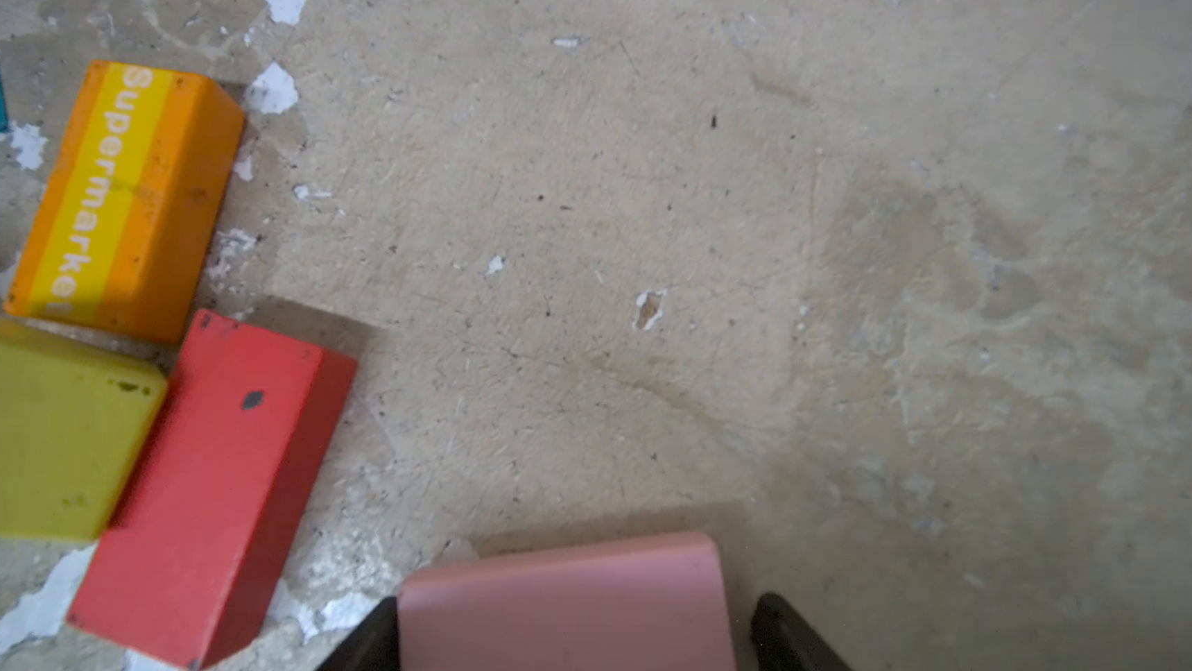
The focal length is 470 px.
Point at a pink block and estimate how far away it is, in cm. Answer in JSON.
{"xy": [567, 647], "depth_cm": 8.6}
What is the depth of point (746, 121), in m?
0.119
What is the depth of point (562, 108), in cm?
12.0
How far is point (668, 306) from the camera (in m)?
0.111
